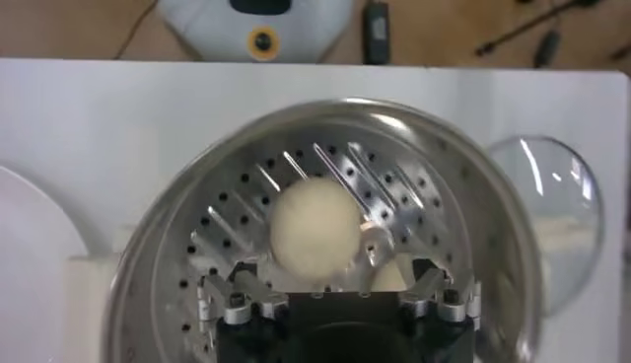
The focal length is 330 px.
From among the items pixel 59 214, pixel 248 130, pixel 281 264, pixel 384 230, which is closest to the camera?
pixel 248 130

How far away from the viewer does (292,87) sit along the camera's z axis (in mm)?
407

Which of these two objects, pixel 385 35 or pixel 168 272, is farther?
pixel 385 35

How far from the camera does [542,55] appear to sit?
4.343 feet

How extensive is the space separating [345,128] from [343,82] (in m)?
0.18

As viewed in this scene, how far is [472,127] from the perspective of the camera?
0.47m

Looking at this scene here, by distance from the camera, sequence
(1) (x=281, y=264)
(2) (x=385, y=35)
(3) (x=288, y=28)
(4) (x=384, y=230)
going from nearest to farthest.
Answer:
(1) (x=281, y=264), (4) (x=384, y=230), (3) (x=288, y=28), (2) (x=385, y=35)

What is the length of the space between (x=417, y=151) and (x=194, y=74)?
0.27 m

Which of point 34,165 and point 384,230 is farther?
point 34,165

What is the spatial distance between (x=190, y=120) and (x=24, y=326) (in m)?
0.29

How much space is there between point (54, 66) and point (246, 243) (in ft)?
0.97

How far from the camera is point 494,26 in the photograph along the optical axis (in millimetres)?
1289

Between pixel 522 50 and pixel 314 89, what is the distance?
132.2cm

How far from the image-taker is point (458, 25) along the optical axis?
1.25 meters

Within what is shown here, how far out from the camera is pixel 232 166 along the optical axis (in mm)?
252

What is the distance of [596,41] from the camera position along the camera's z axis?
1.41 metres

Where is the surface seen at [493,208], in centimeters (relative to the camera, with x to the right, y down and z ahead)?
(13.9, 1.7, 25.6)

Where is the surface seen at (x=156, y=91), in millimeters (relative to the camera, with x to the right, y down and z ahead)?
(-185, -110, 370)

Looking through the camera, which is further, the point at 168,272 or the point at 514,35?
the point at 514,35

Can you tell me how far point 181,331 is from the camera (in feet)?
0.84

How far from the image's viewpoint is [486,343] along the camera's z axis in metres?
0.28

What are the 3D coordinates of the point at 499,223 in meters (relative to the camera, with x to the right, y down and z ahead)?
(0.145, 0.029, 0.258)

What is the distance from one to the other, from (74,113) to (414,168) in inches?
14.33
